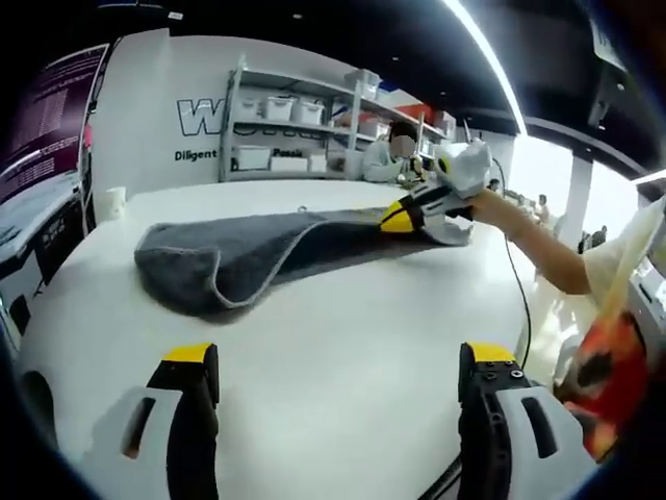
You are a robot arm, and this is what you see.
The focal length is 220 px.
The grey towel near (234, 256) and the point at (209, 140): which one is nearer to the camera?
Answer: The grey towel near (234, 256)
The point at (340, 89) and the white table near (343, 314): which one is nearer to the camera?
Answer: The white table near (343, 314)
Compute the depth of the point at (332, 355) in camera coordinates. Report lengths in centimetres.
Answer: 16 centimetres
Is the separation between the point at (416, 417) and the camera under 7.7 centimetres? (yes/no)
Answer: No
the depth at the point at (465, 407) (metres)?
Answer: 0.06 metres
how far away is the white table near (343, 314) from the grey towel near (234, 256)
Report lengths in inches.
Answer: 6 inches
